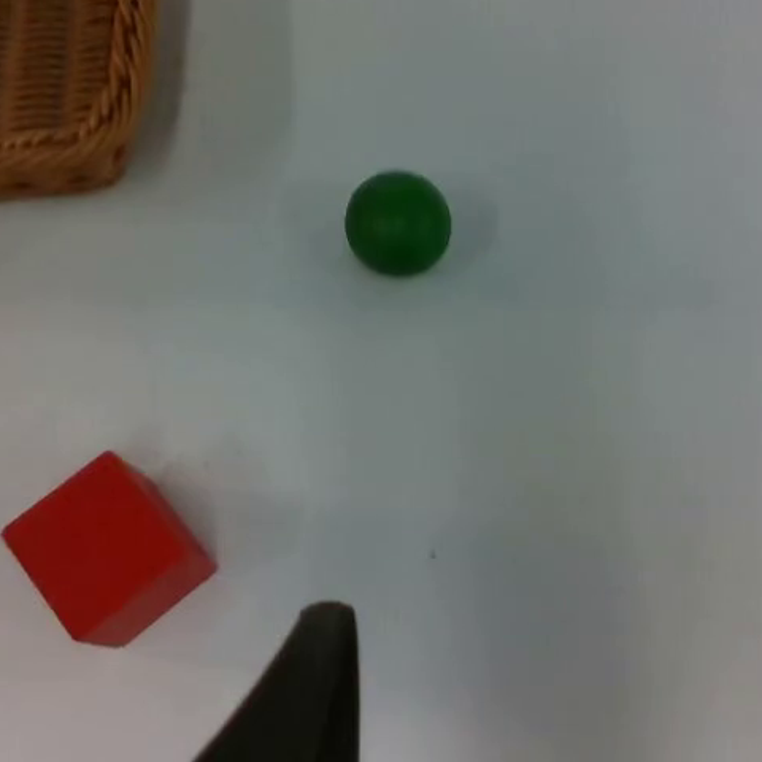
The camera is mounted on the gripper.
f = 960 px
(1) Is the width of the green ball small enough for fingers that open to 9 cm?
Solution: yes
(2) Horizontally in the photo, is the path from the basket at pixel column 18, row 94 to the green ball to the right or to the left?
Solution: right
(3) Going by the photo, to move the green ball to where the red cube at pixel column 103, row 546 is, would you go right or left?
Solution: left
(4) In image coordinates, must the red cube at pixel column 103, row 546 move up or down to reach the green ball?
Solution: up
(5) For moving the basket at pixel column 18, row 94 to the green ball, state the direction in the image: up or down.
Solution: down
